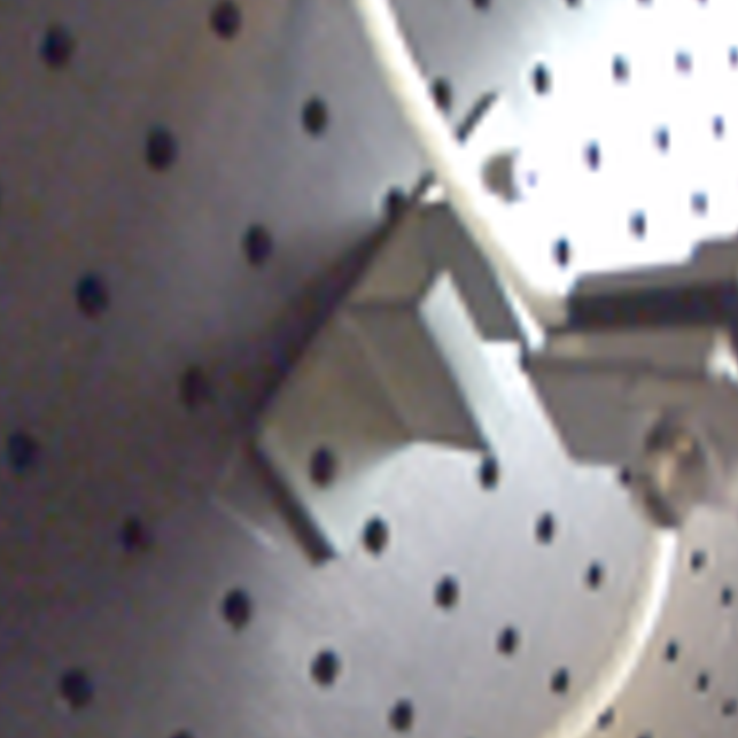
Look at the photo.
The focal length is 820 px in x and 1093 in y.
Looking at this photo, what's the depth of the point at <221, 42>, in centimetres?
~15.6 cm

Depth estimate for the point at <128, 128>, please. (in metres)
~0.146 m

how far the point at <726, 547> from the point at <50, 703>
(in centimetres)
~22.6 cm

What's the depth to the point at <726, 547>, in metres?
~0.269 m

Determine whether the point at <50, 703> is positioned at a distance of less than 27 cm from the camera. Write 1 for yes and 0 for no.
1

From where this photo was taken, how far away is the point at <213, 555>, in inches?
~6.3 in

